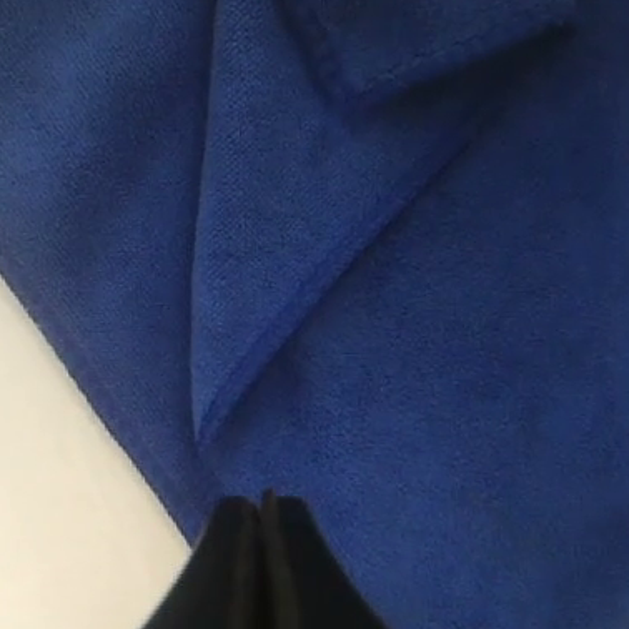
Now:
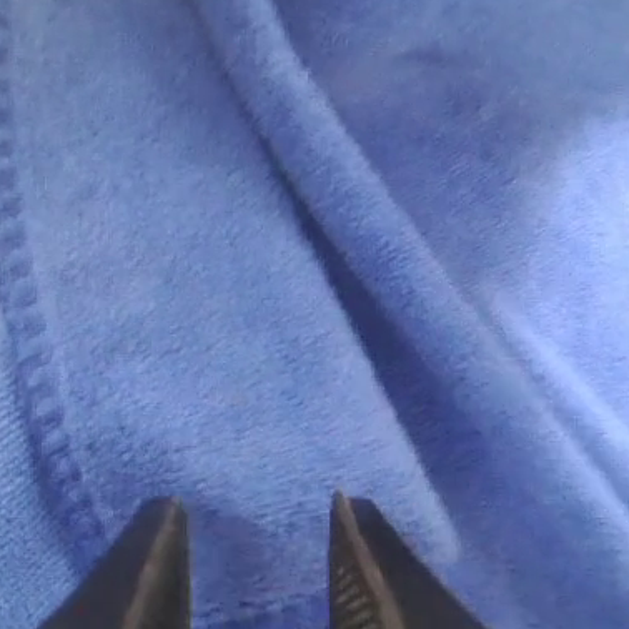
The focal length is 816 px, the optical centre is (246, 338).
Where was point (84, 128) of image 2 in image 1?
out of view
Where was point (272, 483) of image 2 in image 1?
out of view
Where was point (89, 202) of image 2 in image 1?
out of view
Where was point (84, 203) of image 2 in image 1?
out of view
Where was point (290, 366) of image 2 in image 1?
out of view
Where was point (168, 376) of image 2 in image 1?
out of view
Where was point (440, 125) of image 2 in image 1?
out of view
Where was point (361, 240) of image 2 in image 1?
out of view
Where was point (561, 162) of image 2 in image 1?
out of view
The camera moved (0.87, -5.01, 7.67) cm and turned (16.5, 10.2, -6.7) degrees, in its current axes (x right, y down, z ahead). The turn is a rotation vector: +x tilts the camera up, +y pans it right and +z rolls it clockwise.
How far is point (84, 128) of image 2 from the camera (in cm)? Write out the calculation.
In image 1: out of view, so can't triangulate
Depth ≈ 13.9 cm
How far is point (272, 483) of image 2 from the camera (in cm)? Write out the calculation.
In image 1: out of view, so can't triangulate
Depth ≈ 13.5 cm
